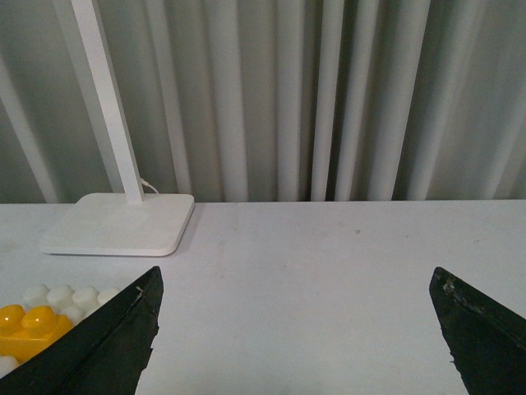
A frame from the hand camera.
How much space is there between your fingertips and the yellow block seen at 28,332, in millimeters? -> 323 millimeters
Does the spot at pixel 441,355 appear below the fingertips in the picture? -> yes
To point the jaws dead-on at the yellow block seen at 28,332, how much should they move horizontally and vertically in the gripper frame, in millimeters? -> 229 millimeters to the left, then 190 millimeters down
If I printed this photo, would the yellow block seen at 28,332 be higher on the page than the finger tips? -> no
